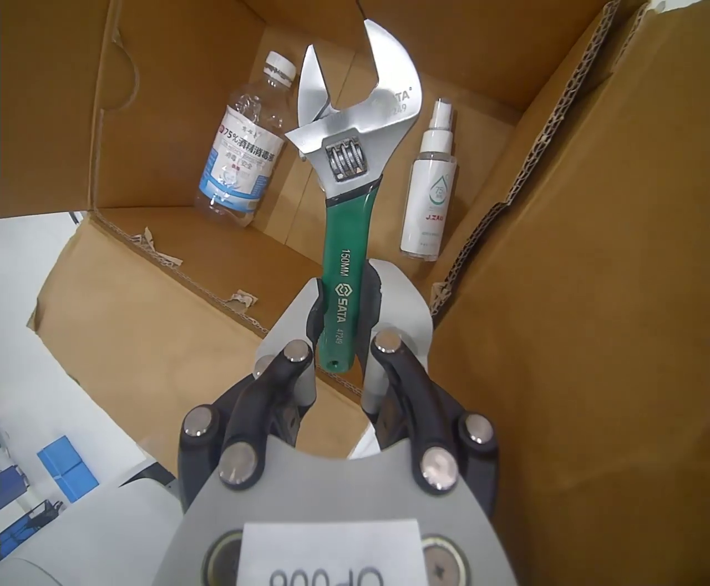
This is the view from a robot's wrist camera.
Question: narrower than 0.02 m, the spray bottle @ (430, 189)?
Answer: no

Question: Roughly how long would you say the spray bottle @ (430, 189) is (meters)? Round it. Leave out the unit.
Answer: 0.14

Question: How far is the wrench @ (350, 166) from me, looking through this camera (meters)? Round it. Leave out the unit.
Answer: 0.10

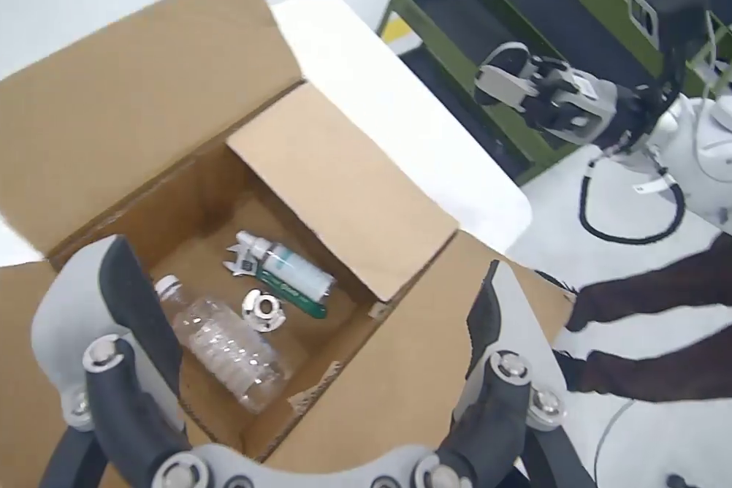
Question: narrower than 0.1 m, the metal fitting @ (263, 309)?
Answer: yes

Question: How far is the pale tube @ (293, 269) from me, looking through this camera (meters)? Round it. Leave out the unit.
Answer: 0.44

